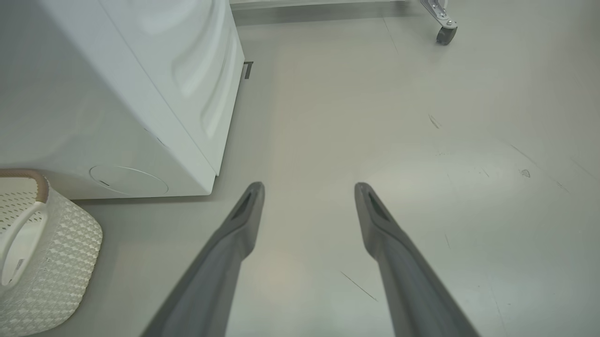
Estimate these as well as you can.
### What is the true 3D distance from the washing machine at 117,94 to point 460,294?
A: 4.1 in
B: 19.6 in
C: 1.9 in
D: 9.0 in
B: 19.6 in

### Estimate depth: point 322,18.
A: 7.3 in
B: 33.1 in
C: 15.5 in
B: 33.1 in

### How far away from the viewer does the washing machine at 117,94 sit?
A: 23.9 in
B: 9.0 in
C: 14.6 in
B: 9.0 in

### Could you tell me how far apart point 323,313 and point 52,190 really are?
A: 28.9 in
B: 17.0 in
B: 17.0 in

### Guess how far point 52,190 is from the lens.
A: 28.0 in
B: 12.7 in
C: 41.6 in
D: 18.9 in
B: 12.7 in

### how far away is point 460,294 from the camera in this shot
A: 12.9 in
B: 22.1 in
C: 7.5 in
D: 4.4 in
A: 12.9 in

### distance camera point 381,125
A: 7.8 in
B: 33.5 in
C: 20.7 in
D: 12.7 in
C: 20.7 in

